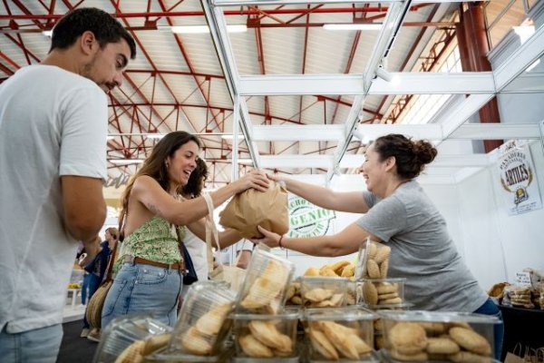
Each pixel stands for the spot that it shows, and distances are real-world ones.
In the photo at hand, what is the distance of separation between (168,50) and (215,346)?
9.74 metres

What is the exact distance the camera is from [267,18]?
7.75 metres

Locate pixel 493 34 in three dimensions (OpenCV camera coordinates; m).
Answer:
(4.47, -2.95, 6.82)

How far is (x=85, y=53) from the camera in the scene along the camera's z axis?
3.47 feet

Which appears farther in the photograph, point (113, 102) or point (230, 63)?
point (113, 102)

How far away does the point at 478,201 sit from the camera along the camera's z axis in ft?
16.0

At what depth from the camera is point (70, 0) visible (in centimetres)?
762

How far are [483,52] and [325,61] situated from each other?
10.9 feet

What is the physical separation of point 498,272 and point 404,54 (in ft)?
17.7

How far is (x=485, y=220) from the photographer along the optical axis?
4.80m

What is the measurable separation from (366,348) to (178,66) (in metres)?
10.3

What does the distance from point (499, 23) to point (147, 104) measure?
10.4 metres

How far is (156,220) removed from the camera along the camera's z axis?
162 centimetres

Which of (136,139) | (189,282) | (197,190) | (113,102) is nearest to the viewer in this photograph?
(189,282)

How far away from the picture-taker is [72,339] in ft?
16.9

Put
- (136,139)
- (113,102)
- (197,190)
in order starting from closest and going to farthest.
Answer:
1. (197,190)
2. (113,102)
3. (136,139)

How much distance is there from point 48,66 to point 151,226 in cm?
84

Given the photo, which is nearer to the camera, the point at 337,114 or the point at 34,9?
the point at 34,9

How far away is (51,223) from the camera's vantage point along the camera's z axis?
0.88 metres

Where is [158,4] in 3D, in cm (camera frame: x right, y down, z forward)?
(-262, -406, 780)

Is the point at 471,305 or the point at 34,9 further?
the point at 34,9

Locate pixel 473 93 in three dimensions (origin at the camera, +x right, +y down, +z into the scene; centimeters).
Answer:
(170, -75, 286)

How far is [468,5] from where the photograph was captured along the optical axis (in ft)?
22.9
